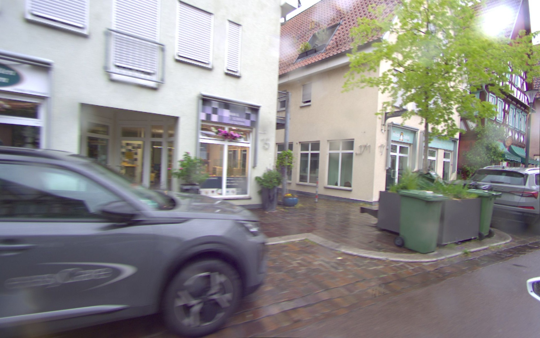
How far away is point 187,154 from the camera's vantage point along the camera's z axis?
22.9 ft

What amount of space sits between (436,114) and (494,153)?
1234 cm

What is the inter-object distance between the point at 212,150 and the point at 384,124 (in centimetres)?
695

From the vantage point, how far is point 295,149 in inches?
554

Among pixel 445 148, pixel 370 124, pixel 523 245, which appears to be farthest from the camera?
pixel 445 148

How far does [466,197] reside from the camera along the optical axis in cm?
573

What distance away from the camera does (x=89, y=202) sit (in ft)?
7.40

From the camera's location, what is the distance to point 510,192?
7.01 meters

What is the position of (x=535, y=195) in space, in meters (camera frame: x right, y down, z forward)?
(6.56, 0.57, 6.89)

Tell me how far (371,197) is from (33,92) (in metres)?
10.3

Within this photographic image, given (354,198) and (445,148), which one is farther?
(445,148)

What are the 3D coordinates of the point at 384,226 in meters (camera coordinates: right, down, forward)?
(2.59, 1.22, 6.37)

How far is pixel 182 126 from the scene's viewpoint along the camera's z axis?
7.06 metres

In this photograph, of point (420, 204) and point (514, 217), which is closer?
point (420, 204)

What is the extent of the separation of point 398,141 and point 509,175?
4.96m

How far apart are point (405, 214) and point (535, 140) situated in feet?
86.3

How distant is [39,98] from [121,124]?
276 cm

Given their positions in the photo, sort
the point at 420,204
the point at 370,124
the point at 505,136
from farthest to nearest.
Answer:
the point at 505,136
the point at 370,124
the point at 420,204

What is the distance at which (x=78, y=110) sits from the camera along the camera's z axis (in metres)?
6.95

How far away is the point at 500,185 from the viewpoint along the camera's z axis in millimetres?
7147

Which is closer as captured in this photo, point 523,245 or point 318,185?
point 523,245

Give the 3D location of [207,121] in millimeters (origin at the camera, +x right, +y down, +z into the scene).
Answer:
(-1751, -1307, 7563)

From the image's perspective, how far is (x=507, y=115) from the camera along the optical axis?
18557 mm
